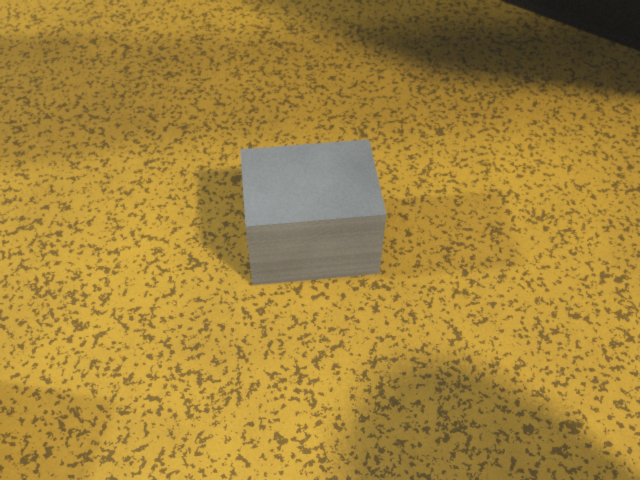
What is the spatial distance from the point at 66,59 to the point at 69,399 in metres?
0.17

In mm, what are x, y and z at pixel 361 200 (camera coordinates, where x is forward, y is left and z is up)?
(236, -13, 13)

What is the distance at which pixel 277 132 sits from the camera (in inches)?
11.92

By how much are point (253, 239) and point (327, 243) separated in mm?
25

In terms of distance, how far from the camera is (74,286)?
0.25 metres

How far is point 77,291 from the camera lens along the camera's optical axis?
0.25m

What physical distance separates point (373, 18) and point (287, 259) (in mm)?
162

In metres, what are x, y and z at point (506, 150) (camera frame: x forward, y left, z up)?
(0.297, -0.076, 0.036)

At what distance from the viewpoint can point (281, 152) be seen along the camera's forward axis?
25.0 cm

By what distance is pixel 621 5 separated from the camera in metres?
0.31

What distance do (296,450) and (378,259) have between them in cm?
7.1

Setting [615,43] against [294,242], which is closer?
[294,242]

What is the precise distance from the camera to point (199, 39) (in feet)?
1.12

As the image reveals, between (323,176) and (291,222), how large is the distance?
0.02 m

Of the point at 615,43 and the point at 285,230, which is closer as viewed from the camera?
the point at 285,230

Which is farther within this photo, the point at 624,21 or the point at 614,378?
the point at 624,21

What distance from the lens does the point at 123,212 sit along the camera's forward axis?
0.28 m

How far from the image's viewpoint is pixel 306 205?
0.23 m

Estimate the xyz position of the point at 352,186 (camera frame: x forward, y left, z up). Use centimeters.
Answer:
(24.0, -1.1, 1.8)

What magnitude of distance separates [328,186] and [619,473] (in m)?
0.12

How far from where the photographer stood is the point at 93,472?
0.695ft
